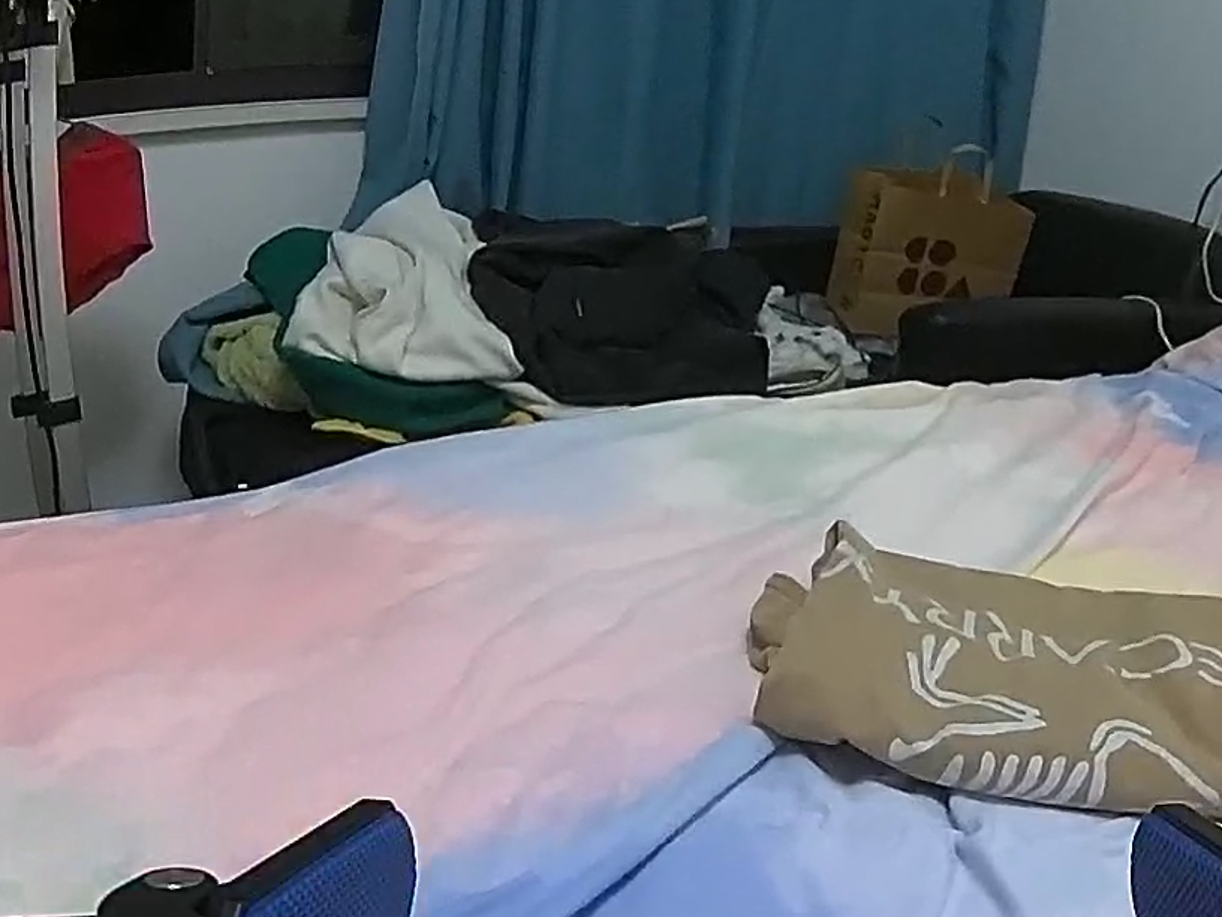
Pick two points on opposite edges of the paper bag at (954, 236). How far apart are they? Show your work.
True size: about 36.2 cm
Opposite edges: (832, 260), (1032, 221)
Size in the image = sqrt((1032 - 832)^2 + (260 - 221)^2) = 204 px
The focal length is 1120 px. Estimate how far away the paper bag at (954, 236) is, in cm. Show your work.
Depth = focal length * true size / size in the image = 1120 * 36.2 / 204 = 198.7 cm
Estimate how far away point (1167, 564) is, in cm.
73.7
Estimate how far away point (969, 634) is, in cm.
56.9
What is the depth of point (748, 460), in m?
0.792
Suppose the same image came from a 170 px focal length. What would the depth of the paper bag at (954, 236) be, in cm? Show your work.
Depth = focal length * true size / size in the image = 170 * 36.2 / 204 = 30.2 cm
